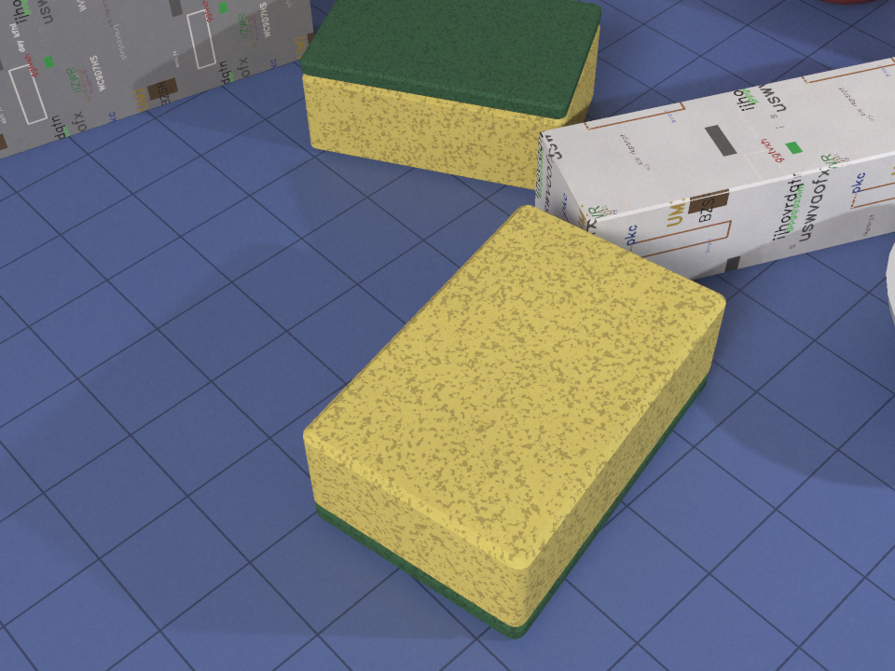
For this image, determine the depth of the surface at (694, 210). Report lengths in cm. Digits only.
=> 36.6
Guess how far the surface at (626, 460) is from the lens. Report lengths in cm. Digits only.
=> 31.9
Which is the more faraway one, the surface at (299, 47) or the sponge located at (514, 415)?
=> surface at (299, 47)
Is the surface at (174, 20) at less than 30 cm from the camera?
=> no
